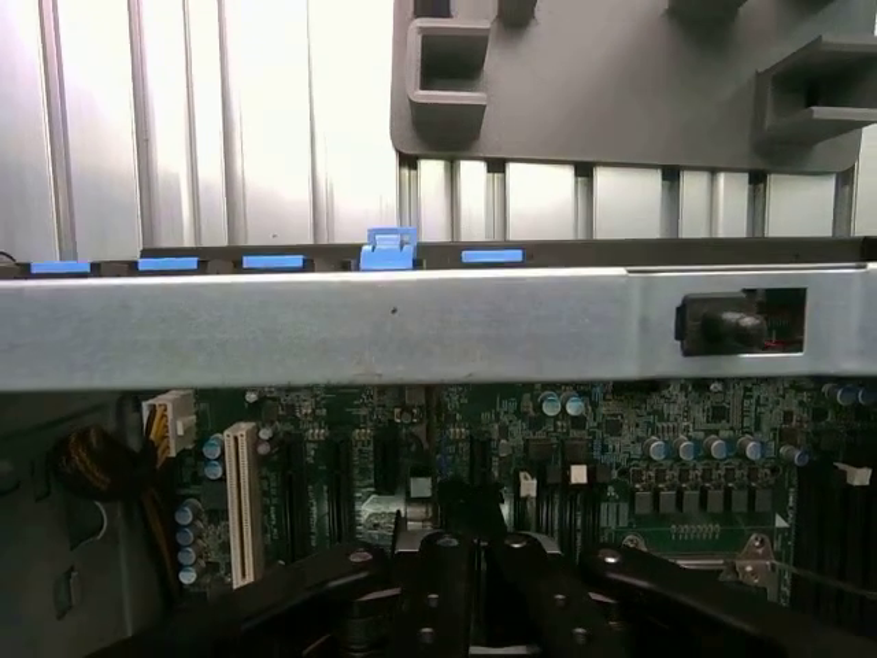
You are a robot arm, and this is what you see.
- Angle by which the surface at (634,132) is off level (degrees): 1
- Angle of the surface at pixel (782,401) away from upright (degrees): 86
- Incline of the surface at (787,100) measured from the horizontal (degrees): 13
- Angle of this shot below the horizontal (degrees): 86
